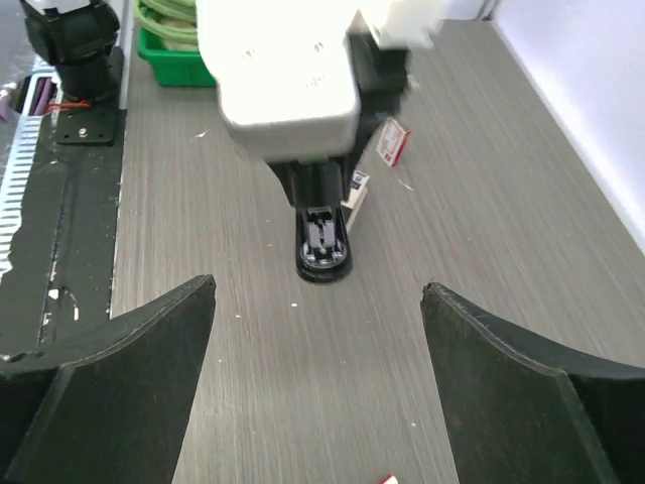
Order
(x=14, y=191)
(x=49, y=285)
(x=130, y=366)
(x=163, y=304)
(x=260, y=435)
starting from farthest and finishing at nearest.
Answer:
(x=14, y=191)
(x=49, y=285)
(x=260, y=435)
(x=163, y=304)
(x=130, y=366)

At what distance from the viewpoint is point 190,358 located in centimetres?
12.2

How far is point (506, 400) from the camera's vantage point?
0.080m

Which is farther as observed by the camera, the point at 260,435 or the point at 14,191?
the point at 14,191

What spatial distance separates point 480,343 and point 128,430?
0.266 feet

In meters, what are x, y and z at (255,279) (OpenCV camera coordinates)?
(-0.078, 0.043, 0.447)

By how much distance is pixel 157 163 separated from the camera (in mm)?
508

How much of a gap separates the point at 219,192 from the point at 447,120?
15.39 inches

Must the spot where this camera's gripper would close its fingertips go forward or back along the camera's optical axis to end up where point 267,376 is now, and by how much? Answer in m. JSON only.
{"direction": "forward", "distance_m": 0.246}

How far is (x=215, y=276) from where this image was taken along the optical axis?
1.448 feet

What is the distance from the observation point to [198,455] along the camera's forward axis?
0.351 m

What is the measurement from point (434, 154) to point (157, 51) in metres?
0.417

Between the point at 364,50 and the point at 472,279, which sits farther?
the point at 472,279

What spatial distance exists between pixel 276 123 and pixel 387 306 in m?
0.370

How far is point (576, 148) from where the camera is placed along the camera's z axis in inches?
26.13

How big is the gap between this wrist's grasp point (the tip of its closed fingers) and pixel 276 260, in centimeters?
31.9

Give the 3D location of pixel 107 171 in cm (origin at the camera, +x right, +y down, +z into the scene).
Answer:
(-27.1, -8.7, 49.0)

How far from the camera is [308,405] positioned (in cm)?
38.8

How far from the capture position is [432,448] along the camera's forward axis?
0.385 meters

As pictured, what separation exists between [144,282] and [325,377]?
21.8cm

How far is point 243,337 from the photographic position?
412 mm

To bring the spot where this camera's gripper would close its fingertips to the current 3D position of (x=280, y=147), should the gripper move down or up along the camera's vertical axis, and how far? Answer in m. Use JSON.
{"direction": "up", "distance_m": 0.048}

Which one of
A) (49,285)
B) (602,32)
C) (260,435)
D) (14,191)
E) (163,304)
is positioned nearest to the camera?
(163,304)

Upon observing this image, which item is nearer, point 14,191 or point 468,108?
point 14,191

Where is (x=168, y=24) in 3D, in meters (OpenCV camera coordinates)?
(-0.212, -0.296, 0.533)

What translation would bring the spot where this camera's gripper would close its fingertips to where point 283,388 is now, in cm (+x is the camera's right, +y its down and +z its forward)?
(-3.7, 12.8, 24.3)

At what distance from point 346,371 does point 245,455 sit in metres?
0.124
